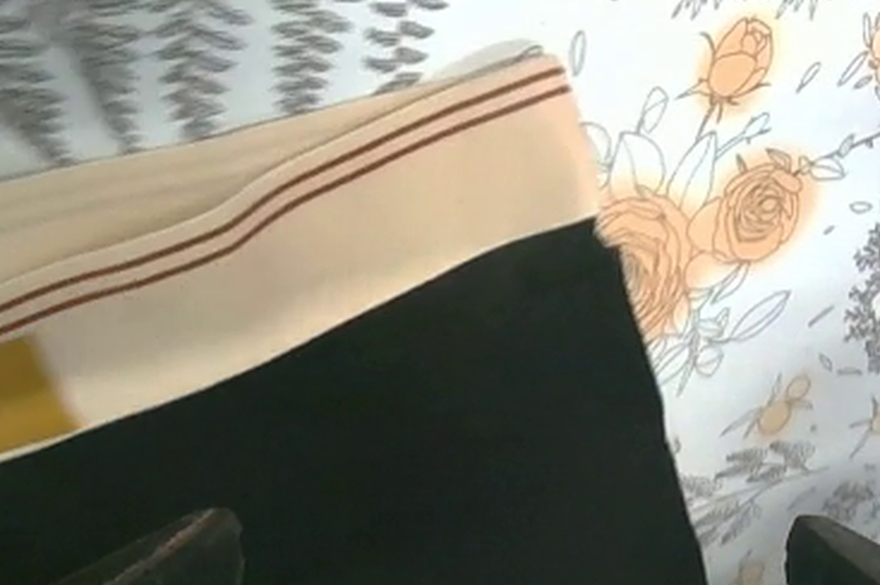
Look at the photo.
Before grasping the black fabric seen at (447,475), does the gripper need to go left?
Yes
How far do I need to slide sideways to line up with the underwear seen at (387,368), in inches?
left: 1.2
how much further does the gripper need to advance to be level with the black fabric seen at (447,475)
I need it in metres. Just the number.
0.059
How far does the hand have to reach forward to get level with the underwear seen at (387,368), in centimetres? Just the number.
6.6
